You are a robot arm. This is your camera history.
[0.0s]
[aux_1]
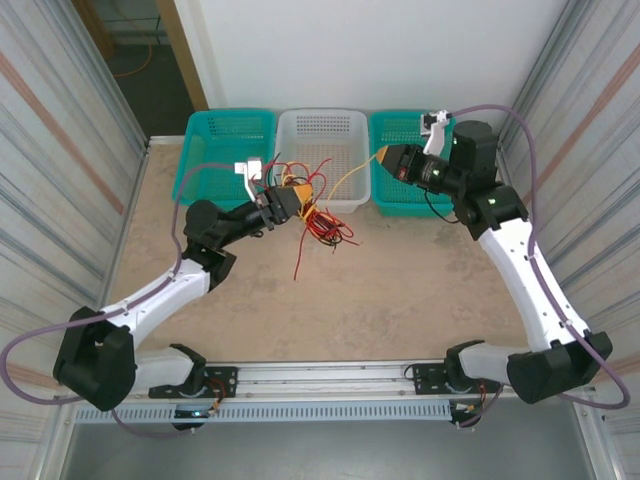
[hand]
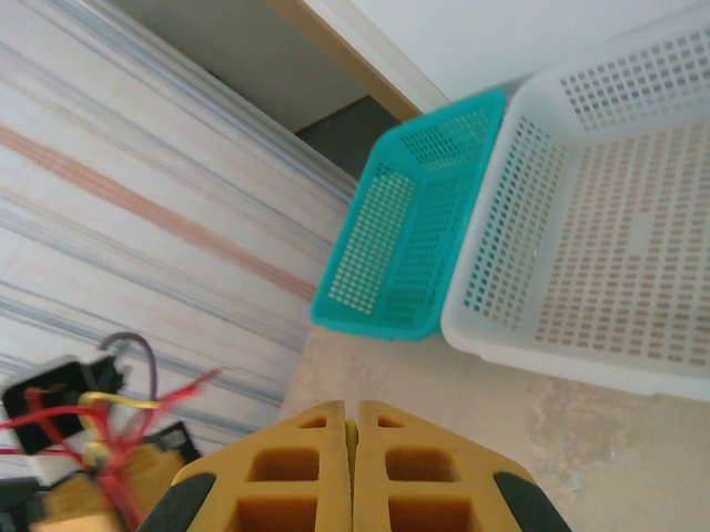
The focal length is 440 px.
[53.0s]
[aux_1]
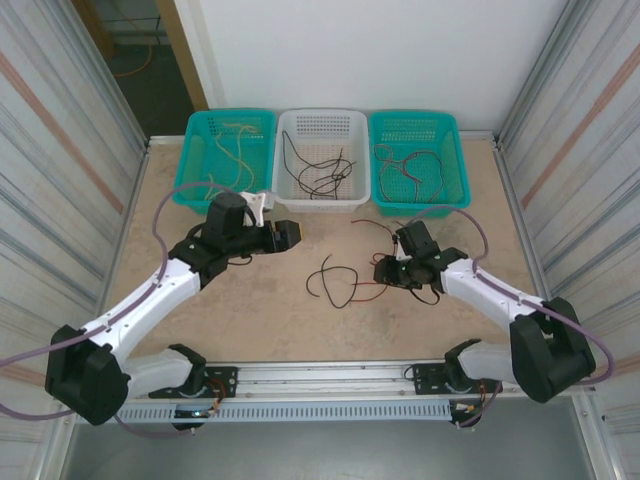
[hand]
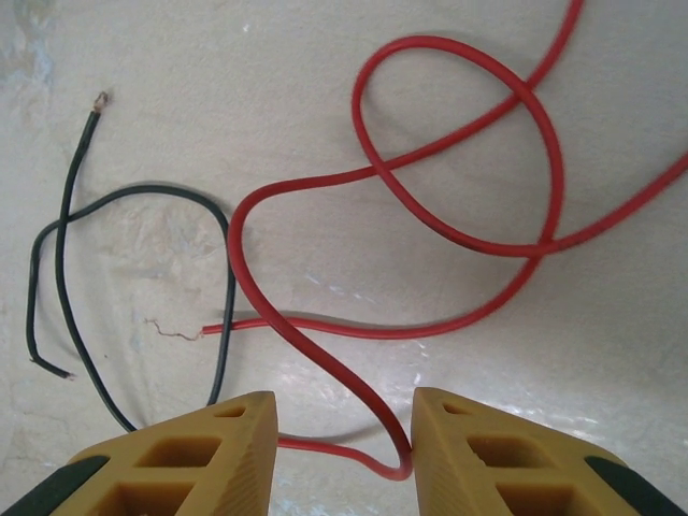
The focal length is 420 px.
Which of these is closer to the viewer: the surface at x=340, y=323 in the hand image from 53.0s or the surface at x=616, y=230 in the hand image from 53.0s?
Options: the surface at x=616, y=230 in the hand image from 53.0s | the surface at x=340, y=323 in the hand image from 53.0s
the surface at x=616, y=230 in the hand image from 53.0s
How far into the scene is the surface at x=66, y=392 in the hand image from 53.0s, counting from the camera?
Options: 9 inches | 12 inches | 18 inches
9 inches
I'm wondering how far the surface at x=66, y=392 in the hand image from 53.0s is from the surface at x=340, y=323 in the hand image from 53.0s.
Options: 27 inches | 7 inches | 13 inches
7 inches
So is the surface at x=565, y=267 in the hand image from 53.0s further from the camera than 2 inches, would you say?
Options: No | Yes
Yes
